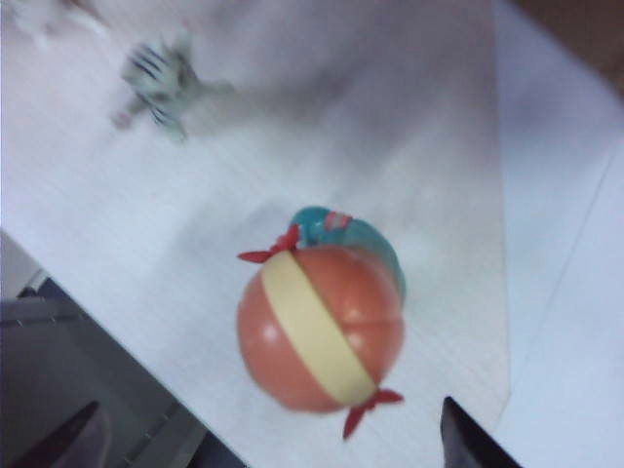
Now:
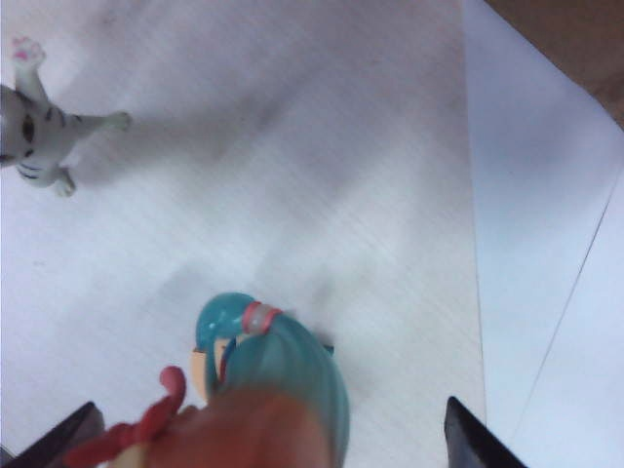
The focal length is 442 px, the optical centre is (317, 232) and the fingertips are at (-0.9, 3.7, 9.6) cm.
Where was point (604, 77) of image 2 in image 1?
[606, 58]
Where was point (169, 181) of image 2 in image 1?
[259, 135]
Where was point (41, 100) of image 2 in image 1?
[187, 62]
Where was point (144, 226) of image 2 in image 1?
[238, 169]
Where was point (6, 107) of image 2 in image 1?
[169, 60]
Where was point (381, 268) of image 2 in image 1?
[425, 208]
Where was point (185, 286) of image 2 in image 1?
[268, 216]
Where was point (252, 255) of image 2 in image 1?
[320, 194]
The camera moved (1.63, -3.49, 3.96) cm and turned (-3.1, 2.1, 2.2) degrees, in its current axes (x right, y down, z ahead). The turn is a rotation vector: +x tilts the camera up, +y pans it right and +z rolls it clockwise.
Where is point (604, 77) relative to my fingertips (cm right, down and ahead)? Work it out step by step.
In image 1: (606, 58)
Lens distortion: small
Without the rotation = (606, 58) rotated by (3.1, -2.1, -2.2) degrees = (583, 23)
Shift in y = 23 - 77 = -54 px
Pixels from centre = 23 - 232 = -209 px
Depth = (focal length * move down - pixels from centre * move ahead) / shift = (442 * (-3.49) - (-209) * 3.96) / (-54) = (-1542.58 - (-827.64)) / (-54) = -714.94 / (-54) = 13.2 cm
Right of the camera = (x - centre x) * depth / focal length = (604 - 317) * 13.2 / 442 = 8.6 cm
Down from the camera = (y - centre y) * depth / focal length = (77 - 232) * 13.2 / 442 = -4.6 cm
Offset = (right, down, depth) - fingertips = (8.6, -4.6, 13.2) - (-0.9, 3.7, 9.6) = (9.5, -8.3, 3.6) cm
Would closing now pinch that exact spot? no
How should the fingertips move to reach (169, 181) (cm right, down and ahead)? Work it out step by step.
In image 1: (259, 135)
Lens distortion: small
Without the rotation = (259, 135) rotated by (3.1, -2.1, -2.2) degrees = (237, 112)
Shift in y = 112 - 181 = -69 px
Pixels from centre = 112 - 232 = -120 px
Depth = (focal length * move down - pixels from centre * move ahead) / shift = (442 * (-3.49) - (-120) * 3.96) / (-69) = (-1542.58 - (-475.2)) / (-69) = -1067.38 / (-69) = 15.5 cm
Right of the camera = (x - centre x) * depth / focal length = (169 - 317) * 15.5 / 442 = -5.2 cm
Down from the camera = (y - centre y) * depth / focal length = (181 - 232) * 15.5 / 442 = -1.8 cm
Offset = (right, down, depth) - fingertips = (-5.2, -1.8, 15.5) - (-0.9, 3.7, 9.6) = (-4.3, -5.5, 5.9) cm
Would closing now pinch that exact spot? no
